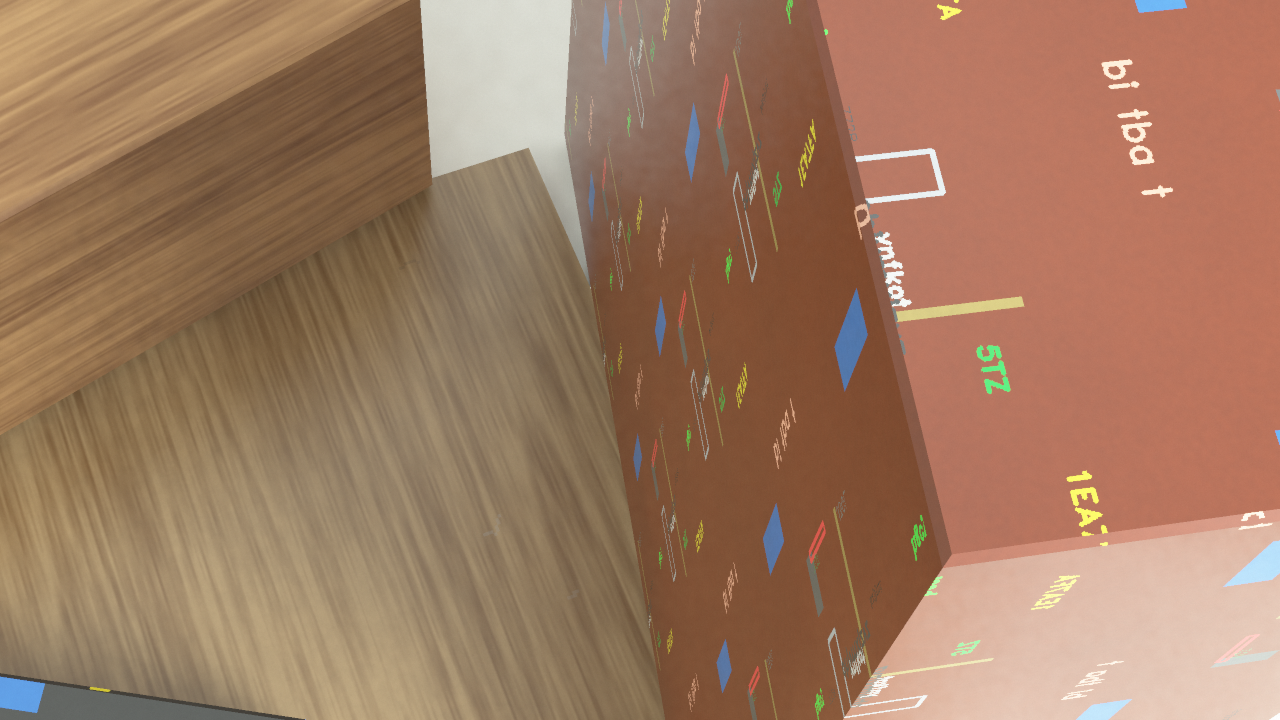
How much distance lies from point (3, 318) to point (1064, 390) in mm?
230

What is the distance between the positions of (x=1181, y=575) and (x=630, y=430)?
0.19 m

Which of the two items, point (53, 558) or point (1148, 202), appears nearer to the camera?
point (1148, 202)

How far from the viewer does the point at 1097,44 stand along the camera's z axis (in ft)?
0.57

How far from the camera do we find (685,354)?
0.899ft

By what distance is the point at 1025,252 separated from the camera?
165 millimetres

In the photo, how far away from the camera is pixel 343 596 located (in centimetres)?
35.9

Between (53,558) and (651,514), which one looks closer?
(651,514)

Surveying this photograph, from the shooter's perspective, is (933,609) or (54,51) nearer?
(933,609)

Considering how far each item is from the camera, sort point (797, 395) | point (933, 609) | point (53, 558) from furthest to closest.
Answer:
point (53, 558) > point (797, 395) > point (933, 609)

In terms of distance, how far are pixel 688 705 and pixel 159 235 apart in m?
0.13

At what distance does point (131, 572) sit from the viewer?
0.36 m

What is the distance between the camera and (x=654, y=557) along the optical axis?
0.34m

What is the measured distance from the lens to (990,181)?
16.8 cm

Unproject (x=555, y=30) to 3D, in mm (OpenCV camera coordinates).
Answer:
(-19, -73, 418)

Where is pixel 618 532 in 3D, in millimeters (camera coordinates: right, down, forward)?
(-4, 33, 368)

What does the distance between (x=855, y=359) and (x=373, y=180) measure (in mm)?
221

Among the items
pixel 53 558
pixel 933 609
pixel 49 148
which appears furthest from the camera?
pixel 53 558

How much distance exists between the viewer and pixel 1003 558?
15.4cm

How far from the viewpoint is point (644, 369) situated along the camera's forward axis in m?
0.32

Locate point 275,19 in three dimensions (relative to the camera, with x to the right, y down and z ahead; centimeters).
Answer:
(-6.3, -5.9, 33.1)

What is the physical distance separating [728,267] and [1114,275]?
74mm

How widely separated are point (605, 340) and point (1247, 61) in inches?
8.28
